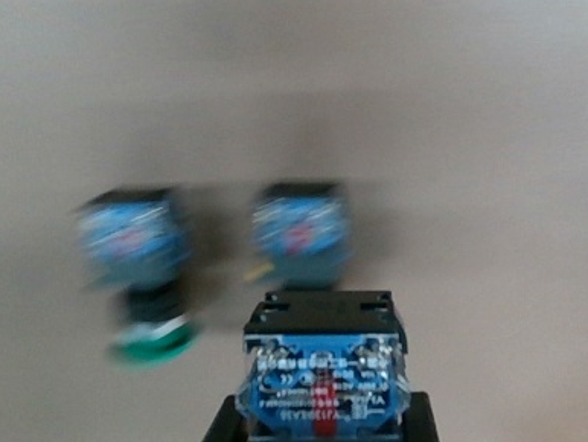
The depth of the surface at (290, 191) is 25.9 cm.
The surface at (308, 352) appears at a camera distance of 13.6 cm.
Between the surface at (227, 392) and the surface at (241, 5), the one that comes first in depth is the surface at (241, 5).
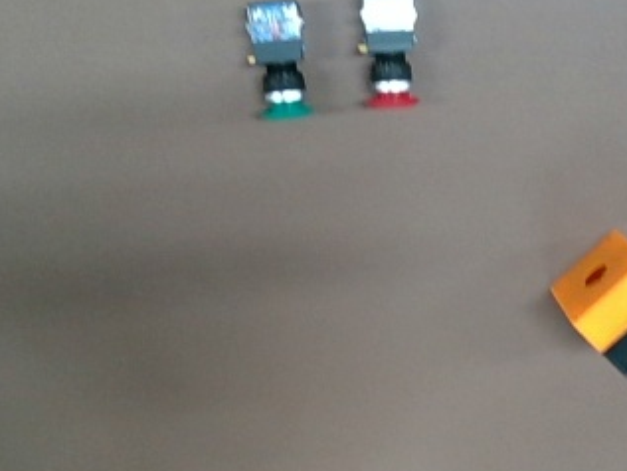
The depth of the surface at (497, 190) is 58.3 cm.
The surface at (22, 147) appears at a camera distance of 59.6 cm.
